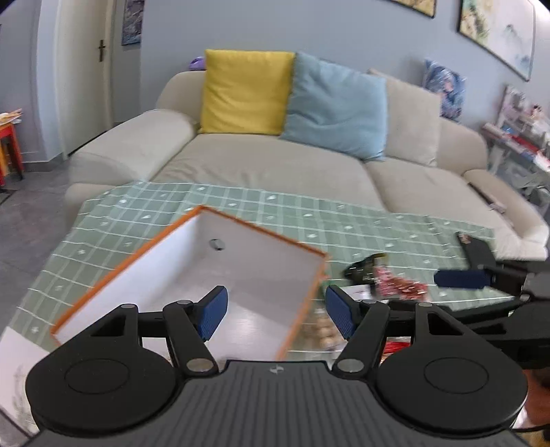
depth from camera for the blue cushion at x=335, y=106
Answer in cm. 93.3 centimetres
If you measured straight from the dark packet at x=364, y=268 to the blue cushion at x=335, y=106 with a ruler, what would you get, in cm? 75.3 centimetres
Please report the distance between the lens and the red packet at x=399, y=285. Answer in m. 0.426 metres
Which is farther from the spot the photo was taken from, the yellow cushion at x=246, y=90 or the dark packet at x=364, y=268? the yellow cushion
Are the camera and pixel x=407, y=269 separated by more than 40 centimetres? yes
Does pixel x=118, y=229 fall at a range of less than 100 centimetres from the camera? yes
